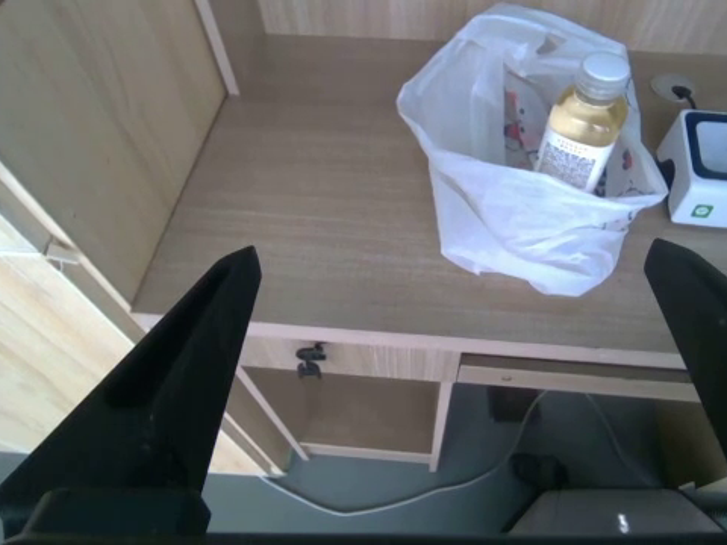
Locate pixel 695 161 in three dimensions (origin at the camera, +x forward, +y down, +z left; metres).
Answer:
(0.470, -0.108, -0.322)

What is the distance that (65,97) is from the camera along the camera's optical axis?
0.389m

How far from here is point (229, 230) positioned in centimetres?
52.9

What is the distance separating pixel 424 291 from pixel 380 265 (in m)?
0.051

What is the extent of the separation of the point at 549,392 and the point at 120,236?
3.066ft

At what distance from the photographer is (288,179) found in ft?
1.860

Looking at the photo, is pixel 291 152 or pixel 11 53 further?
pixel 291 152

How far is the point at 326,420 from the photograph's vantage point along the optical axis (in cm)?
97.8

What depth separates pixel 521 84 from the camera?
0.585 meters

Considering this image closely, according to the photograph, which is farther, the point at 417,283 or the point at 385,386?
the point at 385,386

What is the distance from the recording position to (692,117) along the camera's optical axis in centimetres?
49.4

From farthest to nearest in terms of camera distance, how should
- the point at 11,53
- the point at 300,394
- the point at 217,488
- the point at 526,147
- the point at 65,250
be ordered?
1. the point at 217,488
2. the point at 300,394
3. the point at 526,147
4. the point at 65,250
5. the point at 11,53

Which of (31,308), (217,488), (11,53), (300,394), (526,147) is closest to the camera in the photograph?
(11,53)

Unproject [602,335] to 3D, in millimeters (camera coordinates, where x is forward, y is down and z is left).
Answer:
(434, 56, -210)

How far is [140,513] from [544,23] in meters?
0.570

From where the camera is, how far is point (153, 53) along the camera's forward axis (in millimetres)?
498

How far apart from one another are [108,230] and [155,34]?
0.648 ft

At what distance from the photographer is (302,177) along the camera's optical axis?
56.6 centimetres

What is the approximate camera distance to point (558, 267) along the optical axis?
1.390ft

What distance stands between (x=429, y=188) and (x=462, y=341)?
0.603ft

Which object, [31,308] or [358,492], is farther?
[358,492]

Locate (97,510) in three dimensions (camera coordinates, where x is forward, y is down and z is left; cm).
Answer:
(6.8, 3.1, 3.4)

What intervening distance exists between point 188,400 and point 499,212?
0.375 meters
